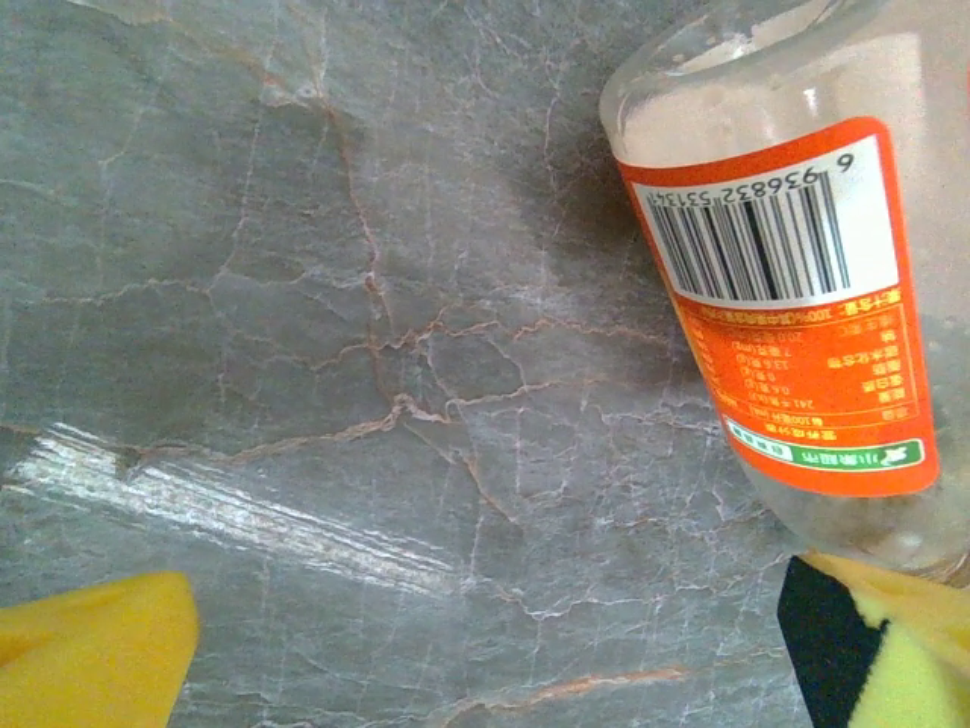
(1) Across and up/down, how far is the shiny orange label at (779, 241) from where the TCP is pointing? Round it.
Solution: right by 4 cm; up by 5 cm
